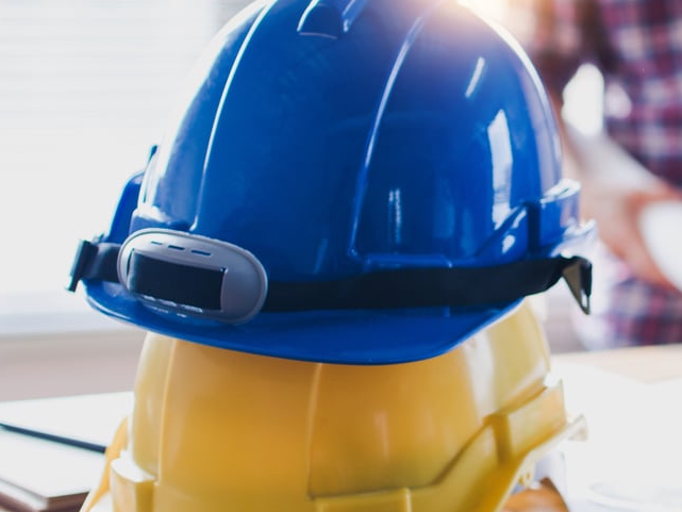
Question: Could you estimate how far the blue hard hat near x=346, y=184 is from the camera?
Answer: 942 millimetres

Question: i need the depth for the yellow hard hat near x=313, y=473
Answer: 949 millimetres

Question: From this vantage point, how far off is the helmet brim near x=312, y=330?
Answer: 938 millimetres

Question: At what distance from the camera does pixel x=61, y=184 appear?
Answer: 2546 millimetres

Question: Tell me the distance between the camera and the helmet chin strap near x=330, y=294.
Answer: 939 millimetres

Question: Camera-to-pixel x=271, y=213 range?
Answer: 942 millimetres

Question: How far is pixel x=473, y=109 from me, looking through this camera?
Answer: 978 millimetres

